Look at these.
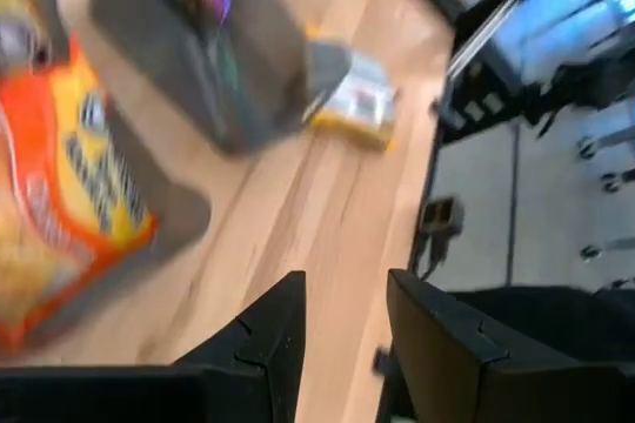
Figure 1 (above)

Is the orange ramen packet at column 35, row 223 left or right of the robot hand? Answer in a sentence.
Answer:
To grasp the orange ramen packet at column 35, row 223, the jaws have to slide left.
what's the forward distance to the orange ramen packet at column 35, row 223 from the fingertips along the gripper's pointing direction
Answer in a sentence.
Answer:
The orange ramen packet at column 35, row 223 lies ahead of the gripper tips, along the gripper axis, by 2.8 inches.
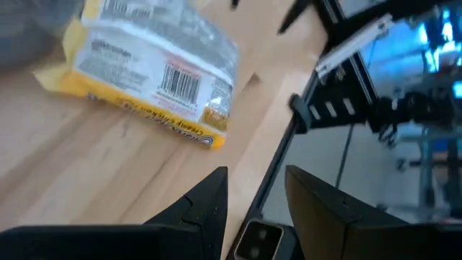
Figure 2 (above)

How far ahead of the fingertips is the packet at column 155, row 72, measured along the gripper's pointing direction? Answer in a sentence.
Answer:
Only counting the approach direction, the packet at column 155, row 72 is forward of the fingertip plane by 2.9 inches.
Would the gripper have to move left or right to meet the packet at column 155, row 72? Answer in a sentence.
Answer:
To bring the tool in line with the packet at column 155, row 72, nudge it left.
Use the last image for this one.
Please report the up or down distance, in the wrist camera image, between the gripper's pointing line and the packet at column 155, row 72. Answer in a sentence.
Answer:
On the wrist cam picture, the packet at column 155, row 72 is away from where the fingers aim, vertically, by 1.5 inches up.
